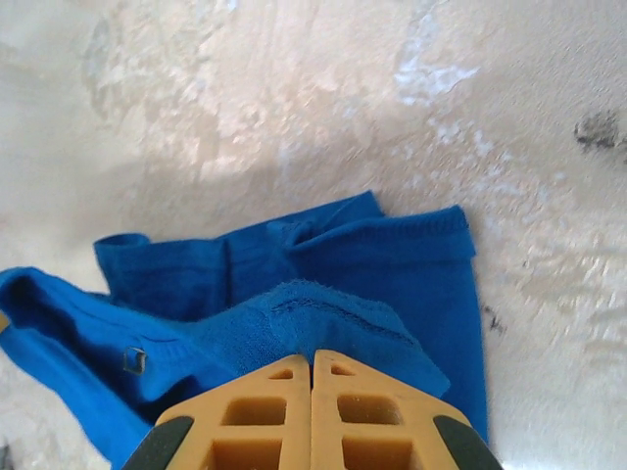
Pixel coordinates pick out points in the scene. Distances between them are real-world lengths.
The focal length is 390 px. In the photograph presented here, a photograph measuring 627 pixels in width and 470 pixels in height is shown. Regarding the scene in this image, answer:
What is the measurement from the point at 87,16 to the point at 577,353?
0.383 m

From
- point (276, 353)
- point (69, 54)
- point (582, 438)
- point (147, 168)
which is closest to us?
point (276, 353)

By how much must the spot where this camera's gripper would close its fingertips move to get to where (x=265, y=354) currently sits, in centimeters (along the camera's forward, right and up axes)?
(1.3, -1.4, 0.0)

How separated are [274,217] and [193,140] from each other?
80 millimetres

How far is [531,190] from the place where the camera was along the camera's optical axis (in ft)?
0.443

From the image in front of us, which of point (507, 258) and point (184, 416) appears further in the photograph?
point (507, 258)

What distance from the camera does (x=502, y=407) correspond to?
0.474ft

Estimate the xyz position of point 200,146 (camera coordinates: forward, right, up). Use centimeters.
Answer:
(23.4, -6.7, 5.2)

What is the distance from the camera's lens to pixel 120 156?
0.286 metres

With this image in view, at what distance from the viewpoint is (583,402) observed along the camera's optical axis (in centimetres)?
13.0

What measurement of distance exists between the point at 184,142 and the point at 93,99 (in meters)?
0.123

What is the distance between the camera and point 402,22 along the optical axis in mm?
158

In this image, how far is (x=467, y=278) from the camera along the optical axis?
148mm

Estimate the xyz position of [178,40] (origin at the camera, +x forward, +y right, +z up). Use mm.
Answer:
(240, -83, 121)

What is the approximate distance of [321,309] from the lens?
0.353 feet

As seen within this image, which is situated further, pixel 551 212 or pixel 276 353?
pixel 551 212

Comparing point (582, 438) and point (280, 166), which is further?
point (280, 166)

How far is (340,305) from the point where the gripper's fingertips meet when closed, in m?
0.022

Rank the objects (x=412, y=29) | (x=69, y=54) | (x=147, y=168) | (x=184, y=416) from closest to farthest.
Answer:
1. (x=184, y=416)
2. (x=412, y=29)
3. (x=147, y=168)
4. (x=69, y=54)

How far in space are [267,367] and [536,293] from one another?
10.4 centimetres

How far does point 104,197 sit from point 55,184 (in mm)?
90

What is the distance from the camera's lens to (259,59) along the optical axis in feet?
0.668

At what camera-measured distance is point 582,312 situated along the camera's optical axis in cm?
12.9

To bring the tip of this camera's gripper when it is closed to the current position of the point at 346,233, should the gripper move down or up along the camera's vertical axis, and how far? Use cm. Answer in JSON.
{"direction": "up", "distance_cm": 3.4}

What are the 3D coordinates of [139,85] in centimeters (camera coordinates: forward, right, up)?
(26.8, -12.0, 10.3)

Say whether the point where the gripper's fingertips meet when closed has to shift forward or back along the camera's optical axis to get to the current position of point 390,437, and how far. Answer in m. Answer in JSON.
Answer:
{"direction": "back", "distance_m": 0.035}

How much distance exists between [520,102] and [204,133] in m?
0.169
